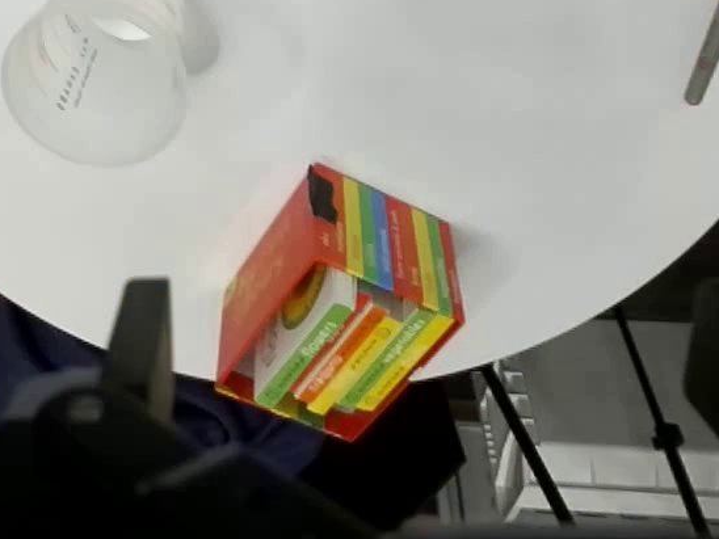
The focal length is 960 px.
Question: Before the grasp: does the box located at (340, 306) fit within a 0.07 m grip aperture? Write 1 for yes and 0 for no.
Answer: 0

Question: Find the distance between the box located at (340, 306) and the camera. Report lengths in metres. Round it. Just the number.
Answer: 0.55

